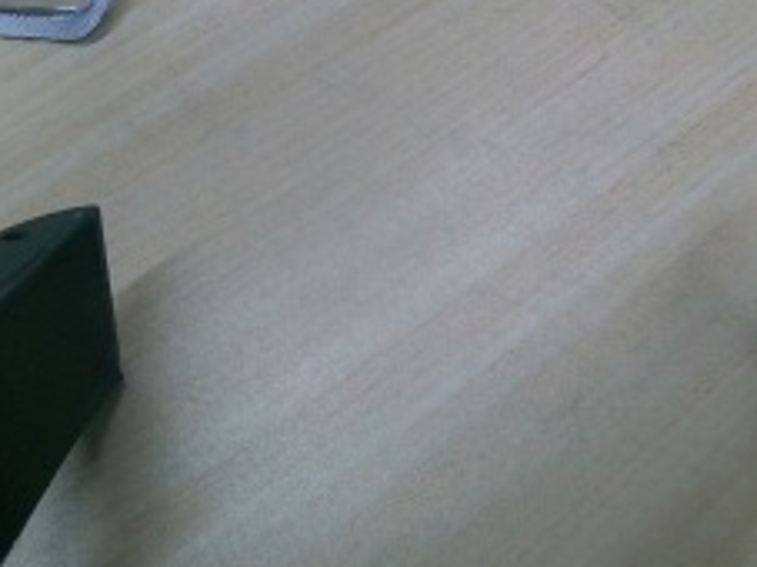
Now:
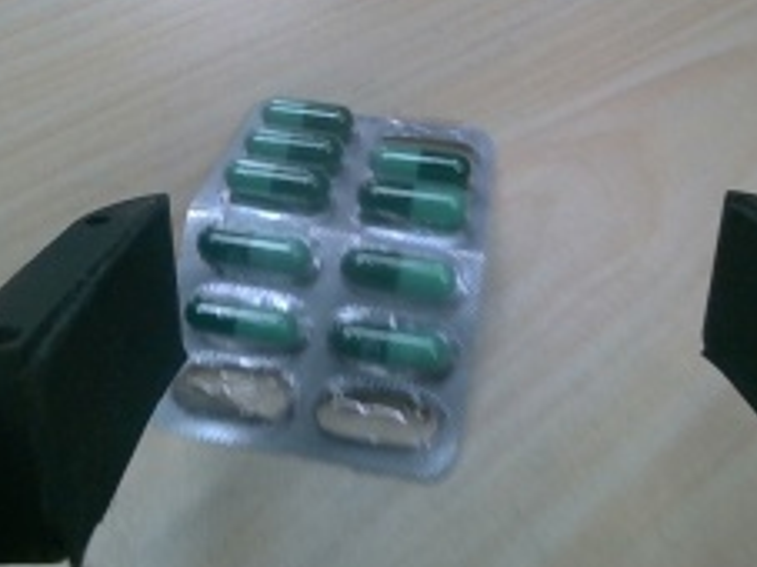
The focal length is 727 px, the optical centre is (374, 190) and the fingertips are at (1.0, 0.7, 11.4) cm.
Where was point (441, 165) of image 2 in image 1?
out of view
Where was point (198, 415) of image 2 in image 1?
out of view
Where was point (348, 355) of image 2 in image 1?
out of view
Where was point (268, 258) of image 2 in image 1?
out of view
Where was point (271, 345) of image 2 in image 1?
out of view
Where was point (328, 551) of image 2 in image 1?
out of view
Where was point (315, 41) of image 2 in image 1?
out of view
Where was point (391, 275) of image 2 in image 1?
out of view
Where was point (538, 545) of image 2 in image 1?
[185, 91]
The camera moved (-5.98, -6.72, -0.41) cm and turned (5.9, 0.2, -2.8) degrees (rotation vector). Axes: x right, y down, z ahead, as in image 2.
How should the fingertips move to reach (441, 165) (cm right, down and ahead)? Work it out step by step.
Match in image 1: out of view, so can't triangulate
Estimated depth ≈ 15.7 cm
Right of the camera = (x - centre x) * depth / focal length = (441 - 374) * 15.7 / 727 = 1.4 cm
Down from the camera = (y - centre y) * depth / focal length = (165 - 190) * 15.7 / 727 = -0.5 cm
From the fingertips = (right, down, depth) - fingertips = (1.4, -0.5, 15.7) - (1.0, 0.7, 11.4) = (0.4, -1.2, 4.3) cm
Between the fingers? no
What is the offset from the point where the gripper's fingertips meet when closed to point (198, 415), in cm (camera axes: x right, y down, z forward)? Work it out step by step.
Match in image 1: out of view, so can't triangulate
Estimated depth ≈ 13.4 cm
Right of the camera = (x - centre x) * depth / focal length = (198 - 374) * 13.4 / 727 = -3.2 cm
Down from the camera = (y - centre y) * depth / focal length = (415 - 190) * 13.4 / 727 = 4.1 cm
From the fingertips = (right, down, depth) - fingertips = (-3.2, 4.1, 13.4) - (1.0, 0.7, 11.4) = (-4.2, 3.4, 2.0) cm
Between the fingers? no
